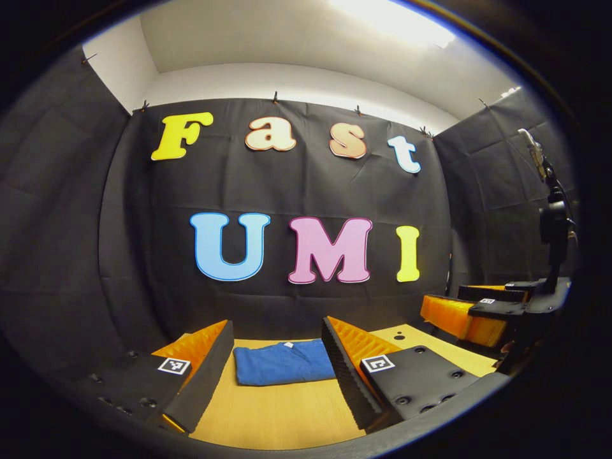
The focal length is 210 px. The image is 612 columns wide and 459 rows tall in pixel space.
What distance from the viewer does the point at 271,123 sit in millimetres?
862

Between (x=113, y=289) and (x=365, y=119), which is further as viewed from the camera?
(x=365, y=119)

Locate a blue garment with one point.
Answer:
(282, 362)

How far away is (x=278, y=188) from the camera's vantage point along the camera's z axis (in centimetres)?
83.1

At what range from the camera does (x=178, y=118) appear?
2.498 feet

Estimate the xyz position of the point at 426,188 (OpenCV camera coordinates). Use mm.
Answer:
(648, -247, 931)

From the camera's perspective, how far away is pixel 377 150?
927mm

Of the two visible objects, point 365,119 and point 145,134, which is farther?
point 365,119

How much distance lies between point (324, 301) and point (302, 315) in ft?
0.379

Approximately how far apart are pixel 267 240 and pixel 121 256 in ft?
2.149

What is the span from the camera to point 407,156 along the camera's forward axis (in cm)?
93.6

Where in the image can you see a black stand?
[554,223]

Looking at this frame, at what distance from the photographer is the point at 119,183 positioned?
615 mm

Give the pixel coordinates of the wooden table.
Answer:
(275, 414)

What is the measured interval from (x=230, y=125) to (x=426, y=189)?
1.057m

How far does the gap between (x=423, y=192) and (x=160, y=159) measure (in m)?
1.305

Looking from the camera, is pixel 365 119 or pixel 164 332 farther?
pixel 365 119

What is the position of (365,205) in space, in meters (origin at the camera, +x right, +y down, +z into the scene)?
(0.264, -0.119, 0.864)

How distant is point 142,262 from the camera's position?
64.5 cm

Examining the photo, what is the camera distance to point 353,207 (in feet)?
2.811
